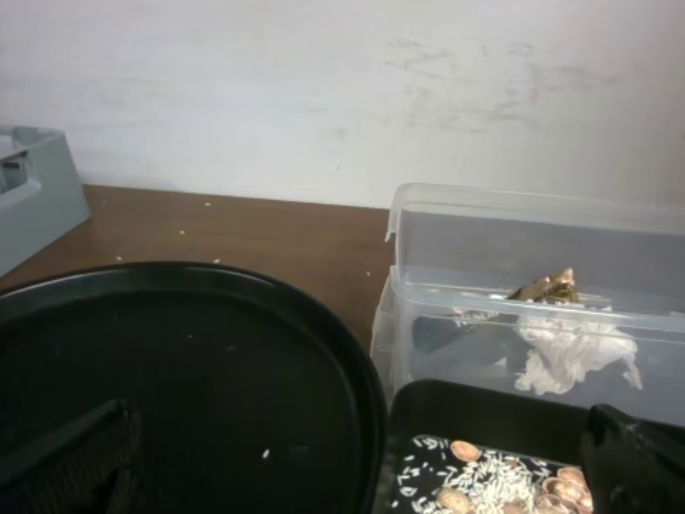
**Question:** Quick one: depth of the spot at pixel [324, 90]? In centimeters, please. Round it.
**Answer:** Somewhere near 56cm.

**Question:** Which object, the spot at pixel [624, 87] or the spot at pixel [570, 240], has more distance to the camera?
**Answer:** The more distant is the spot at pixel [624, 87].

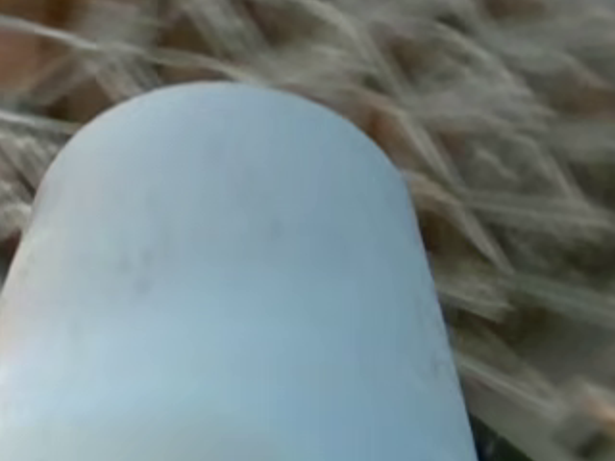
**Question:** Quick one: depth of the blue cup seen at [210, 315]? In centimeters, please. Round it.
**Answer:** Somewhere near 7cm.

